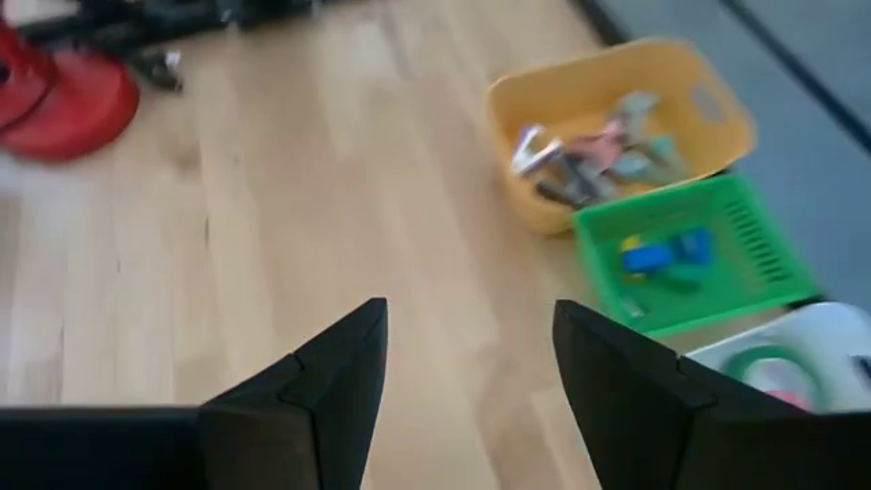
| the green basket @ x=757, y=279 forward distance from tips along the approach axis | 24.0 cm |
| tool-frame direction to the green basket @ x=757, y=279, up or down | Down |
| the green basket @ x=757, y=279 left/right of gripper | Right |
